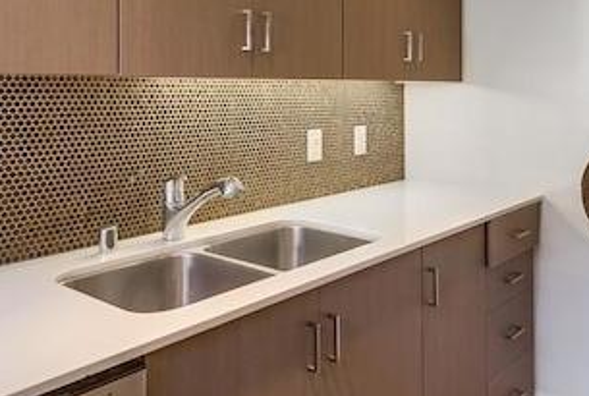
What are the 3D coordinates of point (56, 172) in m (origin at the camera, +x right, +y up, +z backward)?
(-0.63, 0.08, -1.74)

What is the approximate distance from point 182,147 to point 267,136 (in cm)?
38

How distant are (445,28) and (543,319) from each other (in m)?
1.30

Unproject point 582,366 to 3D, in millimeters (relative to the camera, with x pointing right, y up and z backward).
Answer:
(1161, -671, -2456)

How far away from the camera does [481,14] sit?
257 centimetres

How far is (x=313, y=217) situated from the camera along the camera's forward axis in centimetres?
216

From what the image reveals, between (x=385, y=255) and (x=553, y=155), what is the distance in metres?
1.15

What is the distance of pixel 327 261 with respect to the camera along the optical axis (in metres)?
1.62

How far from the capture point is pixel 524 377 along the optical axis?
2.51m

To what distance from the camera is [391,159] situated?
113 inches

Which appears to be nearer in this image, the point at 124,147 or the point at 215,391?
the point at 215,391

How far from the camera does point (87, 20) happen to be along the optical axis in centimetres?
142

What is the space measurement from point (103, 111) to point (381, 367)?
3.50 ft

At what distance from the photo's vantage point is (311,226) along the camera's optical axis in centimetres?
208

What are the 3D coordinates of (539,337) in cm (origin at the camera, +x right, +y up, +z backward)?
(103, -58, -257)

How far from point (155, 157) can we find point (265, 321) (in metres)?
0.77

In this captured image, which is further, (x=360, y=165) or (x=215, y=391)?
(x=360, y=165)

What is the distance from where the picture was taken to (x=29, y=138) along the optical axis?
5.51 feet

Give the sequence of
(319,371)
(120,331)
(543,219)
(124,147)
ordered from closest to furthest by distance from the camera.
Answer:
(120,331) → (319,371) → (124,147) → (543,219)

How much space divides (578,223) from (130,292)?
1694mm

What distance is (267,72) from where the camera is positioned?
180 cm

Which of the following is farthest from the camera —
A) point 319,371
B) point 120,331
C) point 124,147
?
point 124,147

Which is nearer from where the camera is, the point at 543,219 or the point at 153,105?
the point at 153,105
